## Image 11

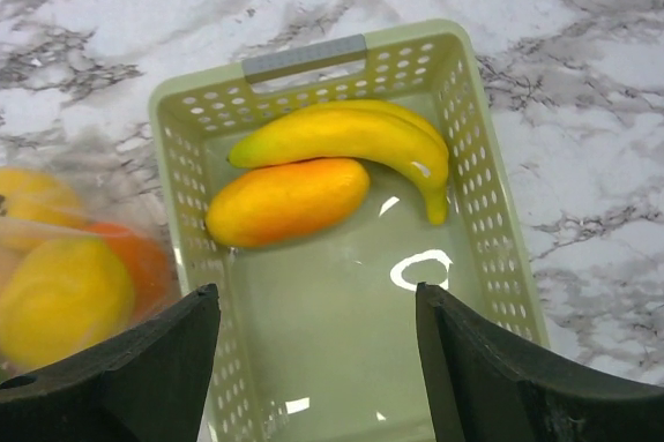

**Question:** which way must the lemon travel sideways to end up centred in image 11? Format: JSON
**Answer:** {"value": "right"}

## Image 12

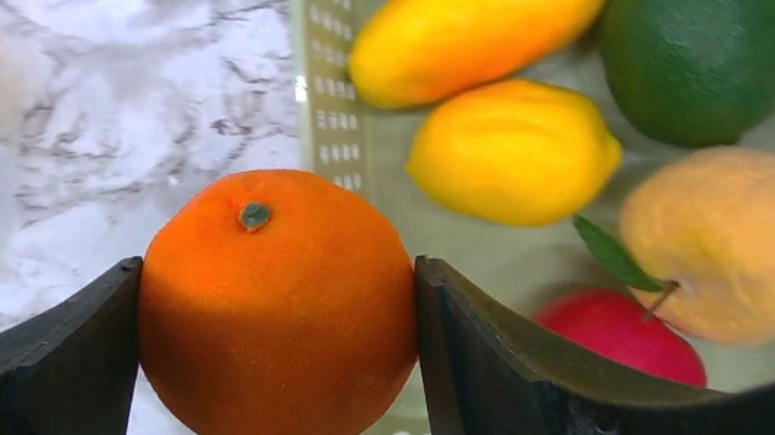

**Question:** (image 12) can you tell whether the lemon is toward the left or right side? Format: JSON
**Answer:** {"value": "right"}

